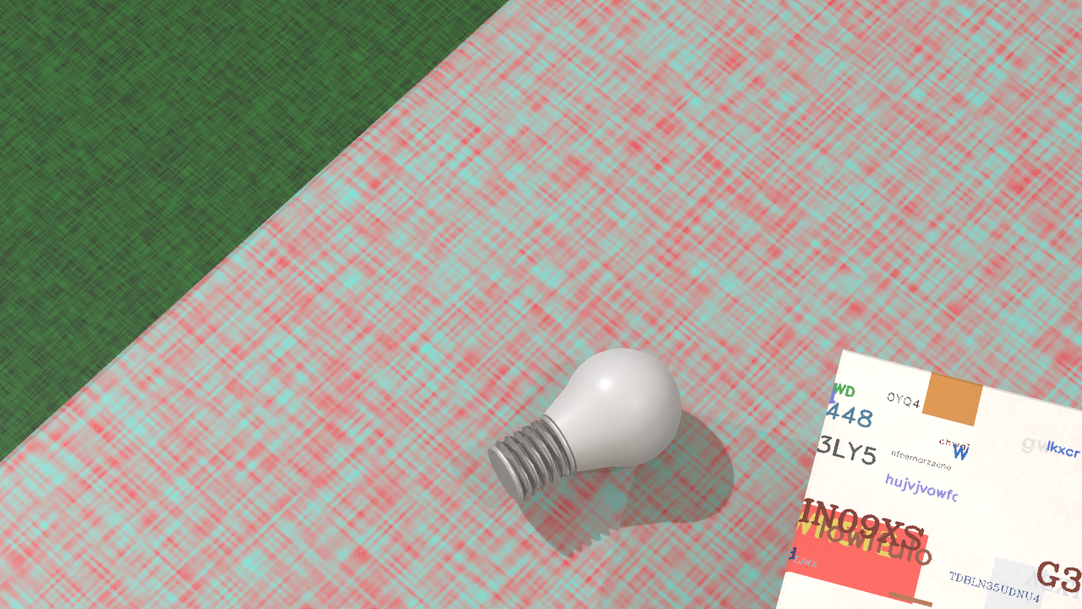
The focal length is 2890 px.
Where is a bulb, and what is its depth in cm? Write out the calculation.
Location: (593, 423)
Edge pixels: (488, 452), (678, 388)
Span in pixels = √((678 - 488)² + (452 - 388)²) = 200 px
Actual span ≈ 4.3 cm
Depth = focal length · actual span / span in pixels = 2890 · 4.3 / 200 = 62.1 cm
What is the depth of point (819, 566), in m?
0.539
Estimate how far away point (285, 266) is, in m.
0.646
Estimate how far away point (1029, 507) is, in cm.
54.5
